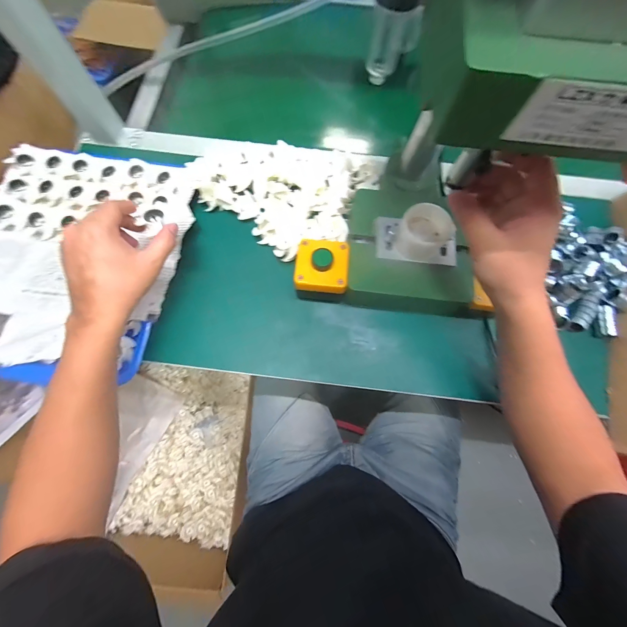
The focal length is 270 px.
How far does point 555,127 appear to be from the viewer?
0.14 meters

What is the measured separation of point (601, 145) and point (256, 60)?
2.558 ft

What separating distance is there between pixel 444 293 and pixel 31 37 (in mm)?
601

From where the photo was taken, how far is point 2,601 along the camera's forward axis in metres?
0.19

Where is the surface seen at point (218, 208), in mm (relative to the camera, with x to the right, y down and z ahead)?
(-150, -166, 432)

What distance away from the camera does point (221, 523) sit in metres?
0.75

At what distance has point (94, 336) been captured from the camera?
26.1 centimetres

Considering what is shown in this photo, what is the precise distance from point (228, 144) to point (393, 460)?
0.63 meters

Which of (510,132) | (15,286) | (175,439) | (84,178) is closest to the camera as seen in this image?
(510,132)

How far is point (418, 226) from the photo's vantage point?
0.34 meters

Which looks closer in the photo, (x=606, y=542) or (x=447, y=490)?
(x=606, y=542)

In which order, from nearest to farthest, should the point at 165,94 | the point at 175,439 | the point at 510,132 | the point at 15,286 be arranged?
the point at 510,132, the point at 15,286, the point at 165,94, the point at 175,439

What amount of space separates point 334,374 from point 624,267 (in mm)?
420

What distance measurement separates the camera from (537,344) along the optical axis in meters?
0.26

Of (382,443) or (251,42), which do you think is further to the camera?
(251,42)

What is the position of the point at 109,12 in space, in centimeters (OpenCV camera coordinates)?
(-67.4, -99.3, 90.6)

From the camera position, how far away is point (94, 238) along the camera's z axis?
0.26 m

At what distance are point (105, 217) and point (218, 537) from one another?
0.85m

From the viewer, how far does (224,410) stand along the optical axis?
3.000ft

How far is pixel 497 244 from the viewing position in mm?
239

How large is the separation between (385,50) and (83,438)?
1.547 feet

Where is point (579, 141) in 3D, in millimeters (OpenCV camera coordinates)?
(139, -90, 143)

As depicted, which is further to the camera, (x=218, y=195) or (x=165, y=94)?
(x=165, y=94)
